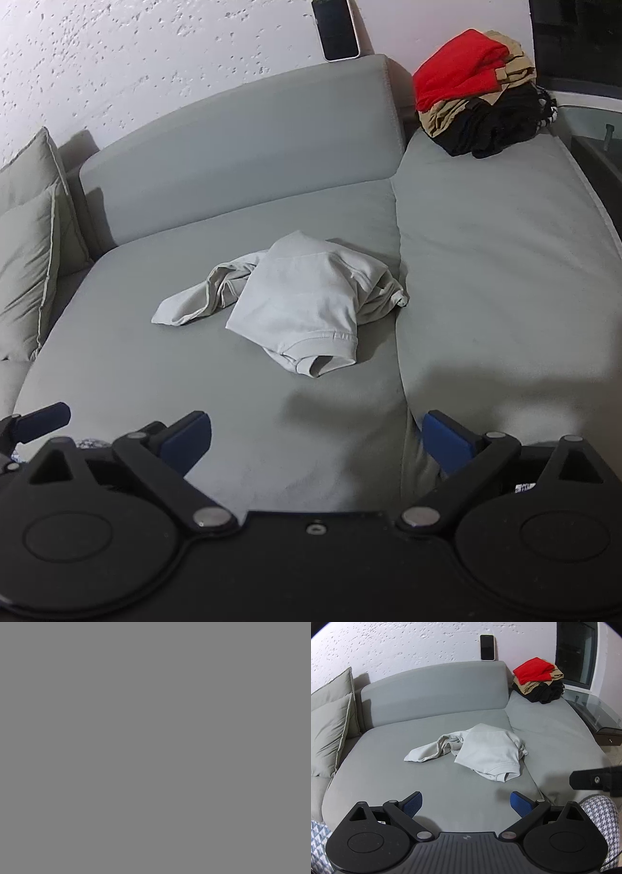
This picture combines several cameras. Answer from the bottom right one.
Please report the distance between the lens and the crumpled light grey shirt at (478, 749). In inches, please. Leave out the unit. 15.1
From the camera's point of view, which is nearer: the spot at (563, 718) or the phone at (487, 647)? spot at (563, 718)
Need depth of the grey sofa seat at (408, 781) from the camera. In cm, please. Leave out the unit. 37.7
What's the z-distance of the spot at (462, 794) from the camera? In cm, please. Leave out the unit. 33.0
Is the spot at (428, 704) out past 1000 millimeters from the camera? Nope.
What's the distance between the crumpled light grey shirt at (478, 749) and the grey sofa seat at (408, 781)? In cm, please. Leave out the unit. 21.5
